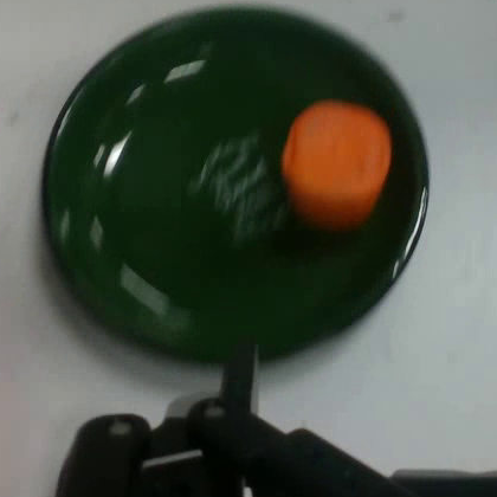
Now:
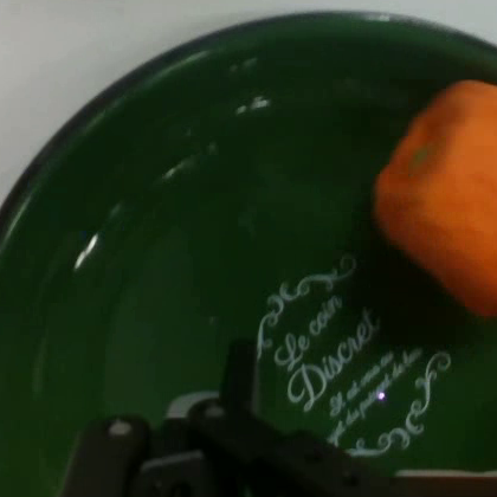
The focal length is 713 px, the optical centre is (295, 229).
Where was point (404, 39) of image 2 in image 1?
[286, 25]
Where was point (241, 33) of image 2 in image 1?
[203, 18]
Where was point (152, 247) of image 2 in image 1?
[149, 126]
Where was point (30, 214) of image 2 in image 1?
[87, 100]
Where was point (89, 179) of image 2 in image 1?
[118, 87]
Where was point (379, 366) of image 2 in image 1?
[266, 188]
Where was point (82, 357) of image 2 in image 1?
[109, 176]
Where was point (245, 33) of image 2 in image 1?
[205, 18]
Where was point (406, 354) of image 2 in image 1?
[280, 183]
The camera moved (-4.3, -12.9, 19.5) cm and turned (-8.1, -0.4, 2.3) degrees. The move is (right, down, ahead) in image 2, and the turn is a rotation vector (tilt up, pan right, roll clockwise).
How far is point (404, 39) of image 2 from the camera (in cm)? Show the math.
Match in image 1: (286, 25)
Lens distortion: small
With the camera's turn undone = (286, 25) rotated by (8.1, 0.4, -2.3) degrees = (280, -89)
Disparity in y = -89 − 39 = -128 px
Pixels from centre = -89 − 229 = -318 px
Depth = (focal length × move down − pixels from centre × move ahead) ÷ disparity = (713 × (-12.9) − (-318) × 19.5) ÷ (-128) = (-9197.7 − (-6201)) ÷ (-128) = -2996.7 ÷ (-128) = 23.4 cm
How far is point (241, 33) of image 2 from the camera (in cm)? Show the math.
Match in image 1: (203, 18)
Lens distortion: small
With the camera's turn undone = (203, 18) rotated by (8.1, 0.4, -2.3) degrees = (192, -93)
Disparity in y = -93 − 33 = -126 px
Pixels from centre = -93 − 229 = -322 px
Depth = (focal length × move down − pixels from centre × move ahead) ÷ disparity = (713 × (-12.9) − (-322) × 19.5) ÷ (-126) = (-9197.7 − (-6279)) ÷ (-126) = -2918.7 ÷ (-126) = 23.2 cm
